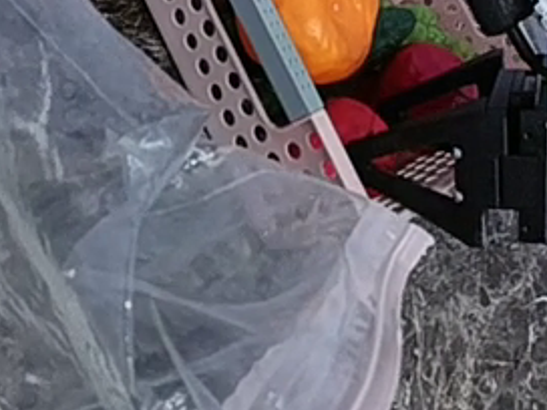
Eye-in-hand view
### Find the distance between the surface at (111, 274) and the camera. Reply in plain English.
The surface at (111, 274) has a depth from the camera of 317 millimeters.

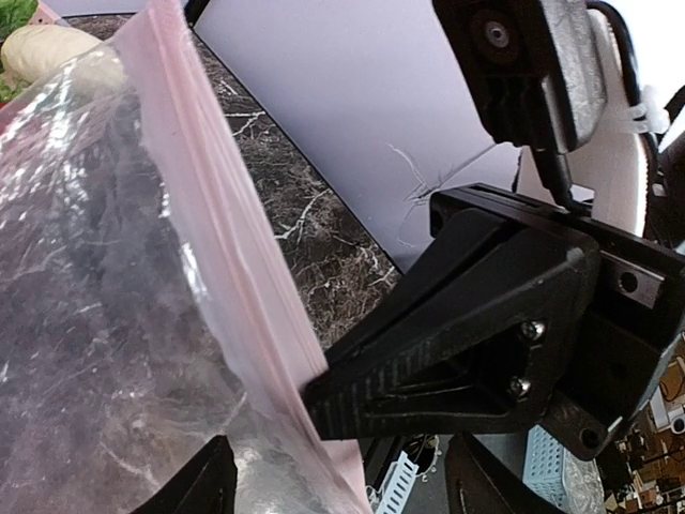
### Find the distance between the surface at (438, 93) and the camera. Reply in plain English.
The surface at (438, 93) has a depth from the camera of 521 millimeters.

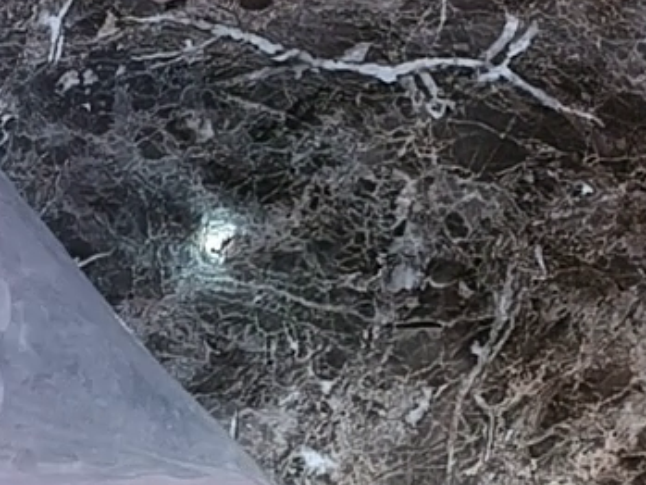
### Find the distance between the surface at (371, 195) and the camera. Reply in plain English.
The surface at (371, 195) has a depth from the camera of 250 millimeters.

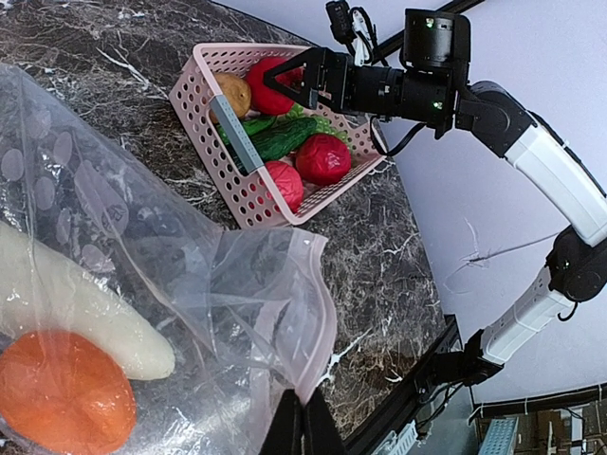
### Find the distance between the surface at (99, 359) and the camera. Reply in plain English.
The surface at (99, 359) has a depth from the camera of 158 millimeters.

